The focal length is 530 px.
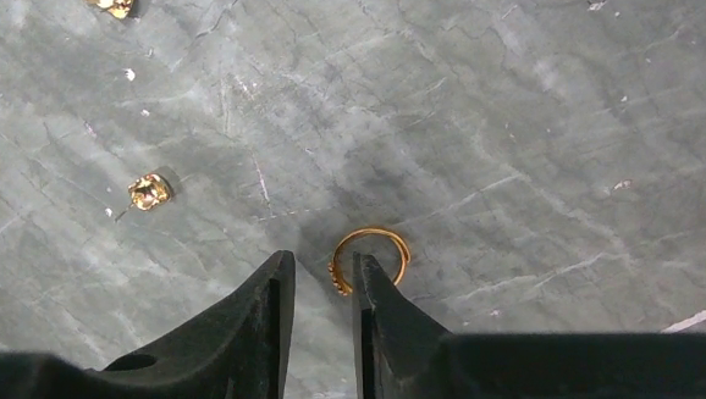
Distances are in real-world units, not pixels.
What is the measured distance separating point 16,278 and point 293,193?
0.346 ft

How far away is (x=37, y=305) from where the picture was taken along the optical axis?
7.14 inches

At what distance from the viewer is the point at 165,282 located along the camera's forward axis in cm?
17.0

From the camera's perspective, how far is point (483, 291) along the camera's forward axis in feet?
0.515

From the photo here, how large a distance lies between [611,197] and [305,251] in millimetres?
86

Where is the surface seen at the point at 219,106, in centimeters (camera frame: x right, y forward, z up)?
(-3.7, 14.5, 2.6)

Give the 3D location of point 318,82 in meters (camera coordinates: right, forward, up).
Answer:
(-0.009, 0.139, 0.031)

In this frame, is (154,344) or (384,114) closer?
(154,344)

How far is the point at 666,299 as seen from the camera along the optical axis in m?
0.151

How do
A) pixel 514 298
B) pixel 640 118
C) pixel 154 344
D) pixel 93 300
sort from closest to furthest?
pixel 154 344 → pixel 640 118 → pixel 514 298 → pixel 93 300

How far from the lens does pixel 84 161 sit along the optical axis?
0.515ft

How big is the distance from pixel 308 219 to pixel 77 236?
0.252 ft

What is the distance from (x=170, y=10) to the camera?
137 mm

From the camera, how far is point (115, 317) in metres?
0.179

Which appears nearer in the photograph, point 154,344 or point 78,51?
point 154,344

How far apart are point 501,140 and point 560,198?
2.3 centimetres

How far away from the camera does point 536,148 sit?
0.139m

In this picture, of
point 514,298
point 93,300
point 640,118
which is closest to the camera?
point 640,118

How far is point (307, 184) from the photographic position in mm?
151

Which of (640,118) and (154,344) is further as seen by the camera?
(640,118)

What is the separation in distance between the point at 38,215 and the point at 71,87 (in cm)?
4.6

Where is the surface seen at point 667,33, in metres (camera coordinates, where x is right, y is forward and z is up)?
(0.074, 0.125, 0.039)

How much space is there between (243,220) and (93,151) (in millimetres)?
49
